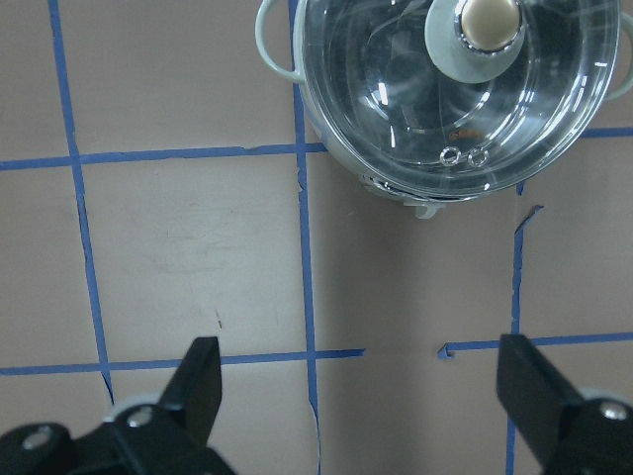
The surface at (280, 153): less than 20 centimeters from camera? Return JSON.
Answer:
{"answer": false}
Tell me the distance from the viewpoint to the surface at (373, 249). I need it in centimeters. Return JSON.
Answer:
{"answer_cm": 51.9}
How much distance separates the camera from the surface at (408, 113)? I need it in centimeters. Return JSON.
Answer:
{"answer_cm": 38.6}
I'd like the distance from the camera to the surface at (560, 319). I need it in centimeters. Return JSON.
Answer:
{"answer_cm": 54.1}
What depth would a depth sensor at the camera report for the surface at (284, 286)? I need it in centimeters. Return JSON.
Answer:
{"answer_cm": 52.5}
How far away does the surface at (193, 180) sit from the point where this was shot? I need it in centimeters. Return JSON.
Answer:
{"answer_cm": 49.9}
Please estimate how far the surface at (373, 249) lies from the surface at (408, 113). I need it in centimeters. Return JSON.
Answer:
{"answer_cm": 17.9}
